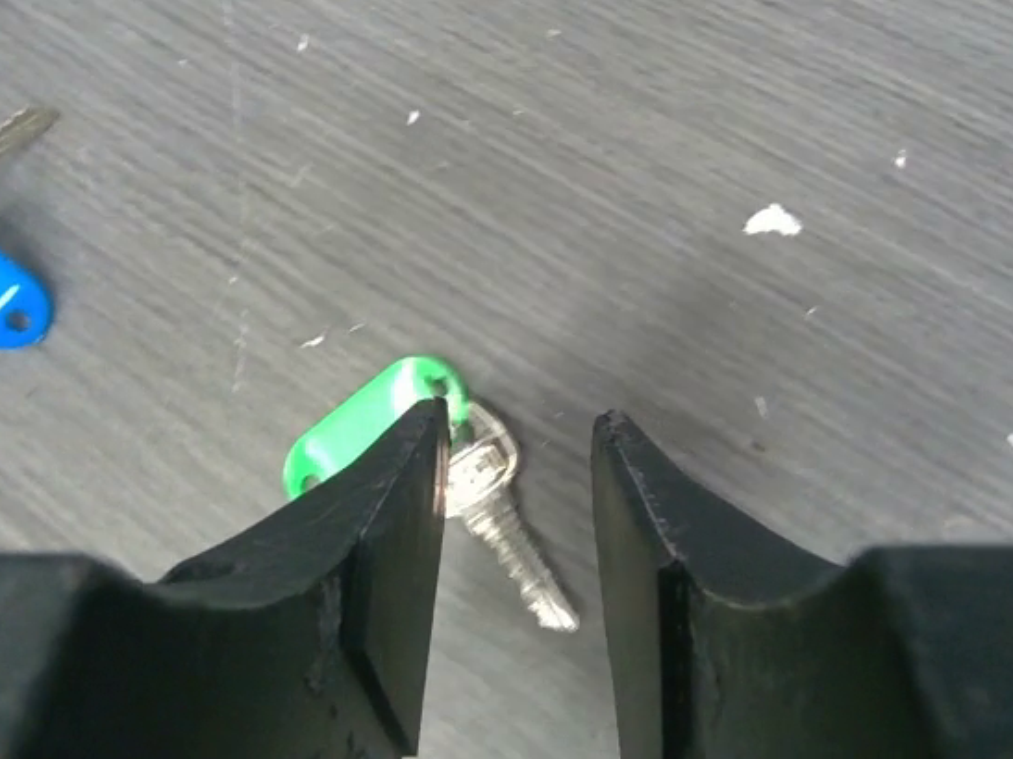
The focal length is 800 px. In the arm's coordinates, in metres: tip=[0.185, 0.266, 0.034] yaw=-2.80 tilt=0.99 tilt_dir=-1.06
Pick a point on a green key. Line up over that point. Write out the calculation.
Green key: at (413, 380)
Where the gripper would land: (545, 425)
Error right in the image ≈ -0.027 m
Error up in the image ≈ 0.010 m
Image right, in the arm's axes = (cos(yaw), sin(yaw)) = (cos(-2.80), sin(-2.80)) = (-0.942, -0.335)
Image up, in the arm's axes = (-sin(yaw), cos(yaw)) = (0.335, -0.942)
Move = error right * image right + error up * image up = -0.027 * (-0.942, -0.335) + 0.010 * (0.335, -0.942) = (0.029, 0.000) m
Target = tip + move = (0.185, 0.266) + (0.029, 0.000) = (0.214, 0.266) m
Length of the move = sqrt(0.029^2 + 0.000^2) = 0.029 m
Already lined up (within 0.02 m)? 0.029 >= 0.02, so no
